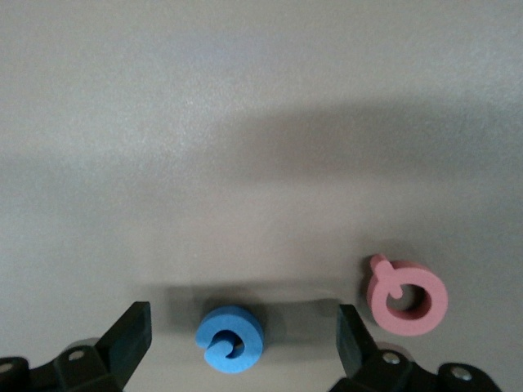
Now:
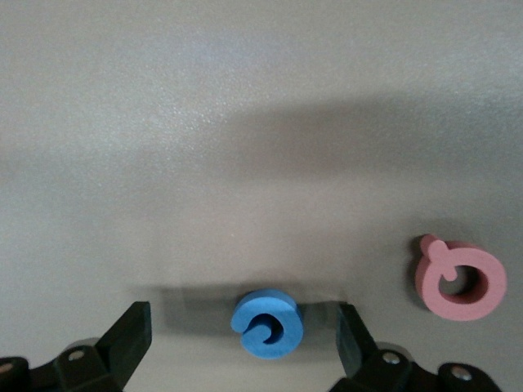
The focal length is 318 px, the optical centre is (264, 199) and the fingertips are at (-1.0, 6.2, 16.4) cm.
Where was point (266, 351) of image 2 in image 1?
[229, 365]
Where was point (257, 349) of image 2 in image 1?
[221, 363]
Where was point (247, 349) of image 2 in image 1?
[211, 363]
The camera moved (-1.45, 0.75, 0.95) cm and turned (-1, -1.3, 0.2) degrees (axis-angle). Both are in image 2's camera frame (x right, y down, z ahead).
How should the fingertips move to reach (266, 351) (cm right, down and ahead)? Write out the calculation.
Same point in image 1: (229, 365)
Lens distortion: small
Corrected for the turn = (229, 365) rotated by (1, 1.3, -0.2) degrees = (237, 358)
Parallax in x = 237 - 266 = -29 px
Pixels from centre = 237 - 264 = -27 px
Depth = (focal length * move right - pixels from centre * move ahead) / parallax = (318 * (-1.45) - (-27) * 0.95) / (-29) = (-461.1 - (-25.65)) / (-29) = -435.45 / (-29) = 15.0 cm
Right of the camera = (x - centre x) * depth / focal length = (266 - 264) * 15.0 / 318 = 0.1 cm
Down from the camera = (y - centre y) * depth / focal length = (351 - 199) * 15.0 / 318 = 7.2 cm
From the fingertips = (right, down, depth) - fingertips = (0.1, 7.2, 15.0) - (-1.0, 6.2, 16.4) = (1.1, 1.0, -1.4) cm
Between the fingers? yes
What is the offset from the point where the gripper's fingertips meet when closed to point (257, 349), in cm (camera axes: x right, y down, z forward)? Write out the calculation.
Same point in image 1: (221, 363)
Lens distortion: small
Corrected for the turn = (221, 363) rotated by (1, 1.3, -0.2) degrees = (229, 356)
Parallax in x = 229 - 257 = -28 px
Pixels from centre = 229 - 264 = -35 px
Depth = (focal length * move right - pixels from centre * move ahead) / parallax = (318 * (-1.45) - (-35) * 0.95) / (-28) = (-461.1 - (-33.25)) / (-28) = -427.85 / (-28) = 15.3 cm
Right of the camera = (x - centre x) * depth / focal length = (257 - 264) * 15.3 / 318 = -0.3 cm
Down from the camera = (y - centre y) * depth / focal length = (349 - 199) * 15.3 / 318 = 7.2 cm
From the fingertips = (right, down, depth) - fingertips = (-0.3, 7.2, 15.3) - (-1.0, 6.2, 16.4) = (0.7, 1.0, -1.1) cm
Between the fingers? yes
